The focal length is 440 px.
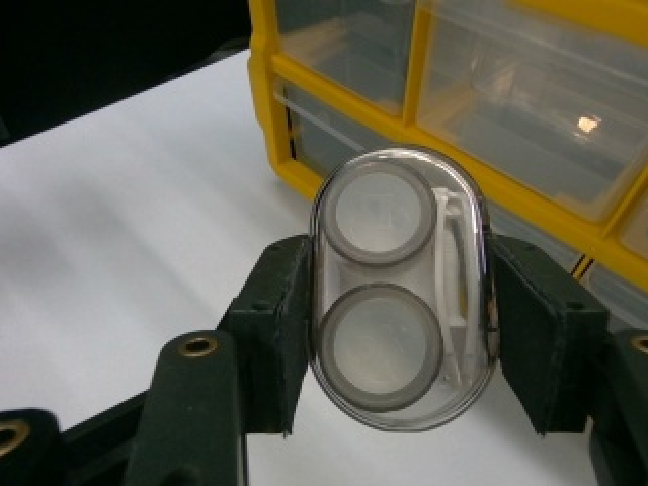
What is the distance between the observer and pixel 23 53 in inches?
48.19

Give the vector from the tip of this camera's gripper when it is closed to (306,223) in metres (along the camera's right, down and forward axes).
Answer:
(-0.032, -0.022, 0.259)

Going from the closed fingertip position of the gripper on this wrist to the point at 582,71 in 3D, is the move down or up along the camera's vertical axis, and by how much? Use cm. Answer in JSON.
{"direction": "up", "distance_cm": 7.4}

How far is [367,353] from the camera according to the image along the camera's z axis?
0.262 feet

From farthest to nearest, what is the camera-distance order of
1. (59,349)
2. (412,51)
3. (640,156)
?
(59,349), (412,51), (640,156)

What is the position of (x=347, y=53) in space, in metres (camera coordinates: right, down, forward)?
(0.014, -0.113, 0.262)

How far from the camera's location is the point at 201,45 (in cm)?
155.5

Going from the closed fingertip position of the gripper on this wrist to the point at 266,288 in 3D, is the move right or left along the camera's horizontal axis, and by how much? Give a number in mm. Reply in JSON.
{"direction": "left", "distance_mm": 28}

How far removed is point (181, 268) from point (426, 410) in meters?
0.294

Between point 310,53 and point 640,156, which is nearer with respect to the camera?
point 640,156

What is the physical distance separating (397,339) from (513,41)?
15.7 cm

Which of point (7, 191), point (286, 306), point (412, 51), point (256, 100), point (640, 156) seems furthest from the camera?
point (7, 191)

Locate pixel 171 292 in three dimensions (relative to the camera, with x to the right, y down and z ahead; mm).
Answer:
(-110, 36, 330)

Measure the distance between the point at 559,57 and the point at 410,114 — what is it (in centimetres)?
9.0

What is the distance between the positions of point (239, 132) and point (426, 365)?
0.413 metres

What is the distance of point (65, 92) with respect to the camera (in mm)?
1355

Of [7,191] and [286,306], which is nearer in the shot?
[286,306]

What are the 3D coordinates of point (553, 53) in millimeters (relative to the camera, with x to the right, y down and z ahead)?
(92, -76, 169)

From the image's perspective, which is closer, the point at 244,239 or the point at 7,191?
the point at 244,239

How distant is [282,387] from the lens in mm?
72

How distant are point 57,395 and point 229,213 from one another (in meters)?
0.175

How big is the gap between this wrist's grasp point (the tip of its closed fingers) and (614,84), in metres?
0.123

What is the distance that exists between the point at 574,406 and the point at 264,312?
0.169ft

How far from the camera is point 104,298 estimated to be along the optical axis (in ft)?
1.080

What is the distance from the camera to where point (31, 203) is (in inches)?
15.58

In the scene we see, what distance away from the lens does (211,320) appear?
0.312 m

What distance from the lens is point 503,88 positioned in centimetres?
19.6
